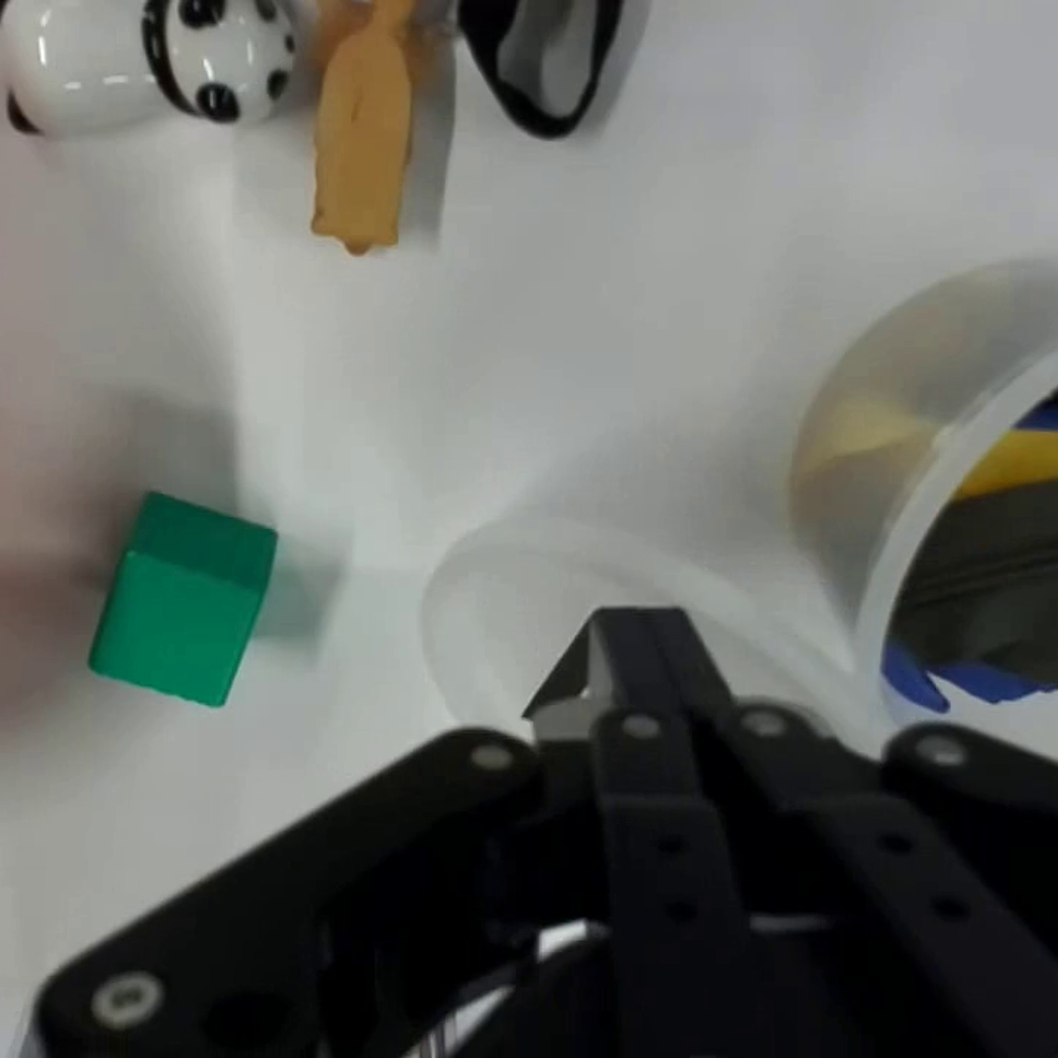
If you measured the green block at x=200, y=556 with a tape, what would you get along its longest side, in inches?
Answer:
1.5
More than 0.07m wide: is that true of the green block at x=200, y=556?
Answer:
nope
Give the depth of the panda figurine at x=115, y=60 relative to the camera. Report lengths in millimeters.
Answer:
186
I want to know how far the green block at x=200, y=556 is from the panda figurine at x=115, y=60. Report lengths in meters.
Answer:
0.091
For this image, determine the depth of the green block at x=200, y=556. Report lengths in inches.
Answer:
8.5
